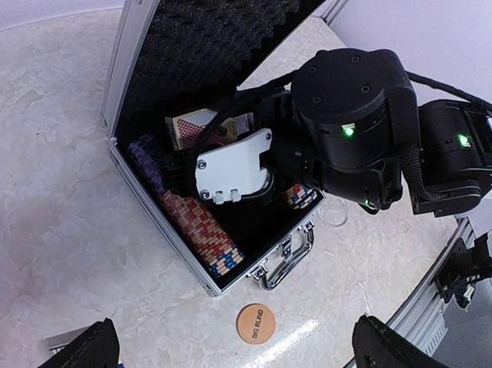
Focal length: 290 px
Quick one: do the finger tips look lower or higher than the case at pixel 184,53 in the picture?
lower
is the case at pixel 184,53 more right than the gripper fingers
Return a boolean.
false
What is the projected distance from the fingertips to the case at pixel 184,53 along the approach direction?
about 8.5 inches
